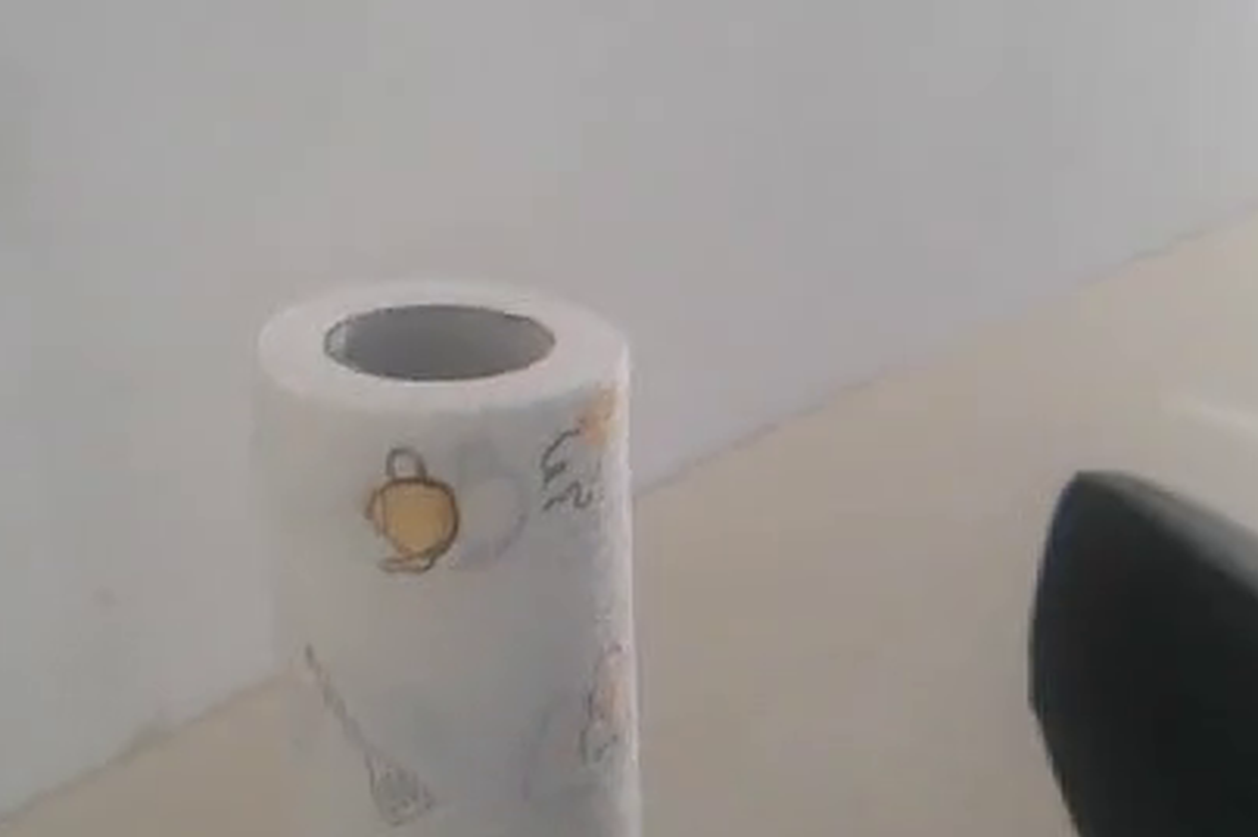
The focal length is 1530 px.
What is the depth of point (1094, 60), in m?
1.04
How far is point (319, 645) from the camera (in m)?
0.31
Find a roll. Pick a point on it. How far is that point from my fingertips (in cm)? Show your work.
Where the fingertips would meet: pixel (445, 659), depth ≈ 12.0 cm
Roll: pixel (440, 421), depth ≈ 28.7 cm
Ahead = object depth − fingertip depth = 28.7 − 12.0 = 16.7 cm
Right of the fingertips ≈ 0.1 cm
Down from the fingertips ≈ 0.0 cm
Distance = √(ahead² + right² + down²) = √(16.7² + 0.1² + 0.0²) = 16.7 cm
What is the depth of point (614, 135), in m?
0.74
